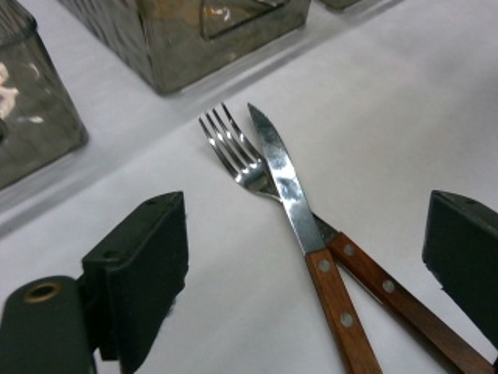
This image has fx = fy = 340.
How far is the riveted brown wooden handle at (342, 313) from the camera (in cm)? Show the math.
True size ≈ 1.4 cm
Edges: (327, 320), (354, 308)
Size in pixels = √((354 - 327)² + (320 - 308)²) = 30 px
Depth = focal length × true size / size in pixels = 340 × 1.4 / 30 = 15.9 cm
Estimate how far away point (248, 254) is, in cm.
18.1
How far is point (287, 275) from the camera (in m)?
0.178
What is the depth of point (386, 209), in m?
0.208
